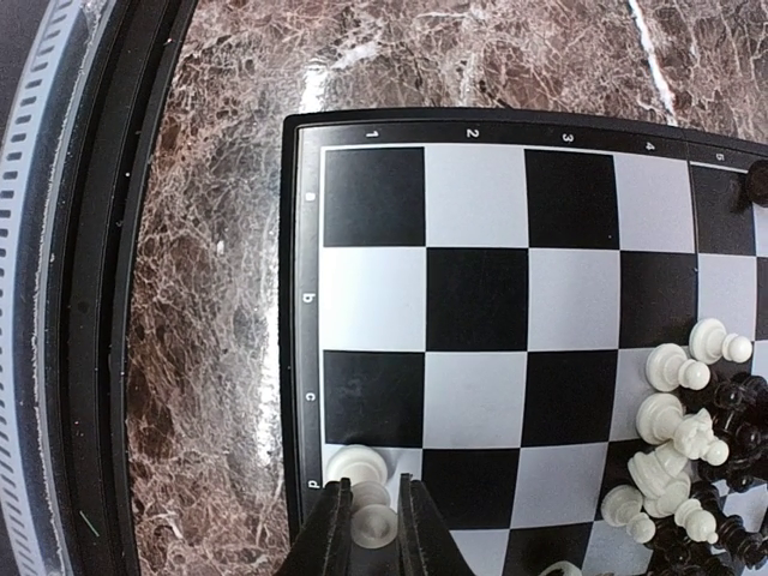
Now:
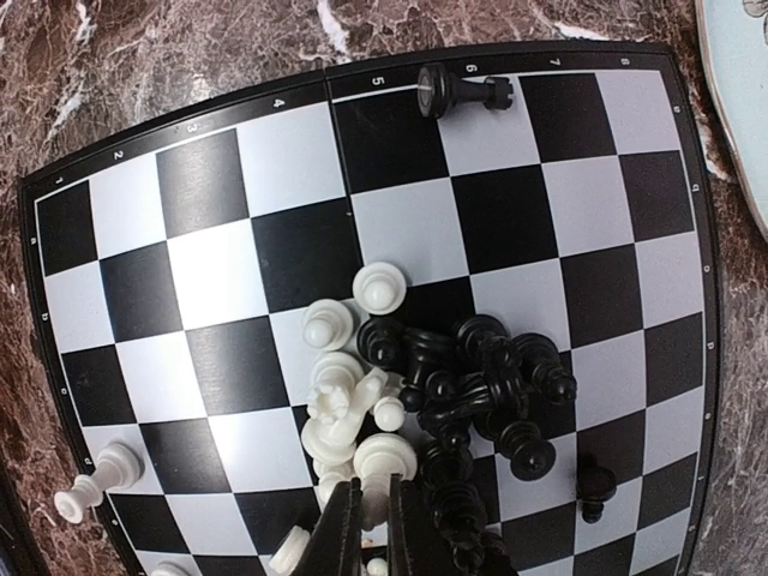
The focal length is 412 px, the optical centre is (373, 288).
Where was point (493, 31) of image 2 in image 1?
[766, 133]
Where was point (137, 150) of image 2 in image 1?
[498, 136]
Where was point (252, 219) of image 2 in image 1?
[621, 251]
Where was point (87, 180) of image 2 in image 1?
[420, 147]
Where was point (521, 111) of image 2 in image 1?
out of view
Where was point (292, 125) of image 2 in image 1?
[660, 172]
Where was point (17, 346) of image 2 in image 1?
[206, 320]
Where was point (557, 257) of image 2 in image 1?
out of view
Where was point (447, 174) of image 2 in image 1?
[755, 254]
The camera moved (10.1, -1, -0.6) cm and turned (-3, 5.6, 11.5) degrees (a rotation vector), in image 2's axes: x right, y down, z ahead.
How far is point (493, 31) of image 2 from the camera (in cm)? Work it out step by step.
Same point in image 1: (766, 133)
Lens distortion: too large to triangulate
Depth: about 13.4 cm
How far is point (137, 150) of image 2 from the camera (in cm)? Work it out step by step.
Same point in image 1: (498, 136)
Lens distortion: too large to triangulate
Depth: about 12.5 cm
